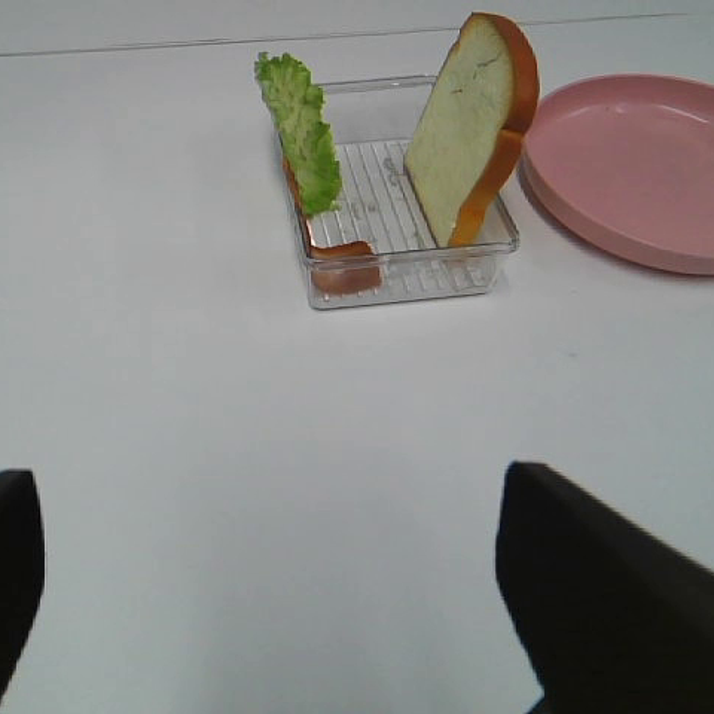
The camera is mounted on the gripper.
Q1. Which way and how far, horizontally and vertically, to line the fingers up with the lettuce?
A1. 2.3 cm right; 3.8 cm up.

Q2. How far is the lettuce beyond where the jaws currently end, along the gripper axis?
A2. 43.1 cm.

